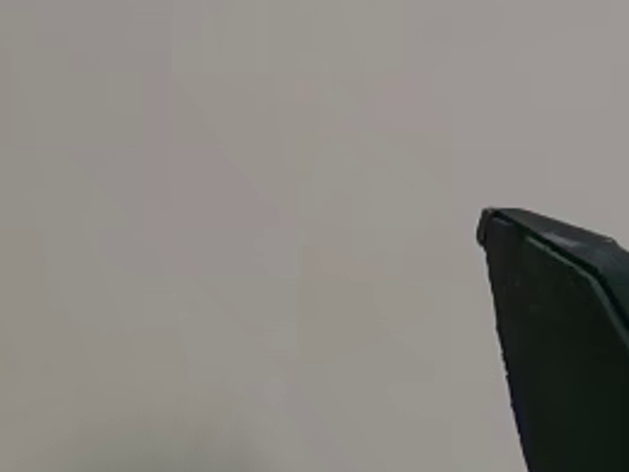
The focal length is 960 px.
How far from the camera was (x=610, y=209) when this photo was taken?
0.866ft

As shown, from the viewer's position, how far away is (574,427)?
0.106 m

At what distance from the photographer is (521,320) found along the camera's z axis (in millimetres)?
119

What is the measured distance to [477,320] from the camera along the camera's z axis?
23.1 centimetres
